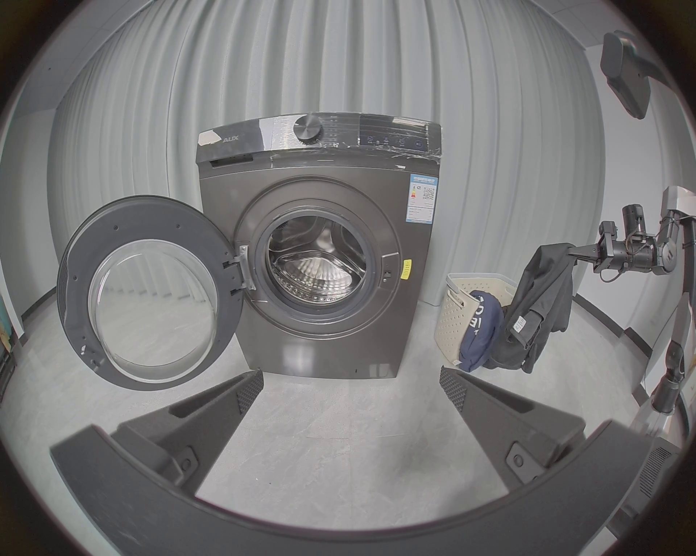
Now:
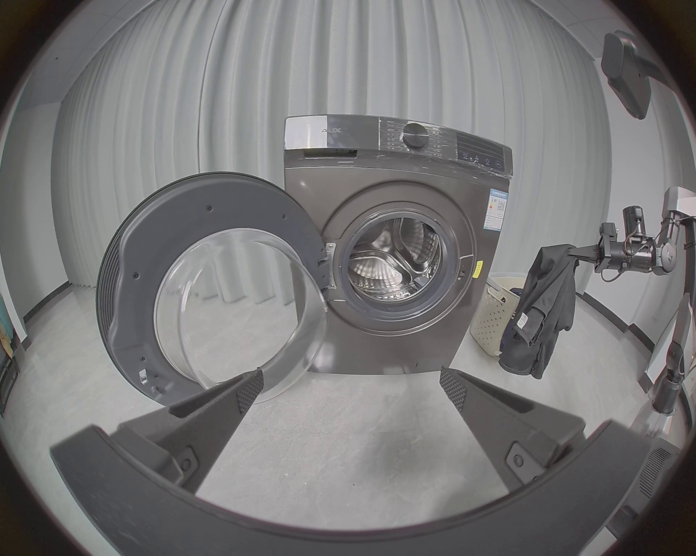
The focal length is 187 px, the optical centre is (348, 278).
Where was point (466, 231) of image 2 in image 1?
[385, 226]
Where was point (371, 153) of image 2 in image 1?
[266, 155]
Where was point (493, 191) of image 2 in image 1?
[414, 177]
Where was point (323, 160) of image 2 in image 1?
[226, 167]
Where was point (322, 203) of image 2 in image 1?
[230, 208]
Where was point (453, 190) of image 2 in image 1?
[359, 181]
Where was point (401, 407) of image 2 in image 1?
[335, 414]
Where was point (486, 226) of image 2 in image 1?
[410, 219]
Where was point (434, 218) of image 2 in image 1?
[341, 214]
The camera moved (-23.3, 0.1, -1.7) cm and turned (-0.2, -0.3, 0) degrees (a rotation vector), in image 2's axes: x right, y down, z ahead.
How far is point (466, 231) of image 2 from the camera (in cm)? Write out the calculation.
Same point in image 1: (385, 226)
Lens distortion: too large to triangulate
Estimated depth: about 45.3 cm
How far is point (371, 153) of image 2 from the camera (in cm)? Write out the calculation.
Same point in image 1: (266, 155)
Lens distortion: too large to triangulate
Estimated depth: about 36.9 cm
